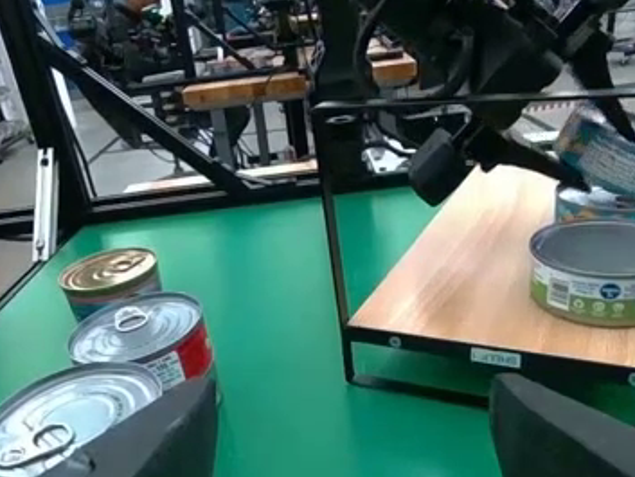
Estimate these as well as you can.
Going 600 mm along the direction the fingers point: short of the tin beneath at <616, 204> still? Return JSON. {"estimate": false}
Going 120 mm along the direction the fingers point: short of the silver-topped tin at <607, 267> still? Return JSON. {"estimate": true}
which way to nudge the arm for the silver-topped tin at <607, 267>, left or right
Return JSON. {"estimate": "right"}
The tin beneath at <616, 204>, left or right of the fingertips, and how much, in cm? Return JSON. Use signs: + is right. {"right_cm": 20.1}
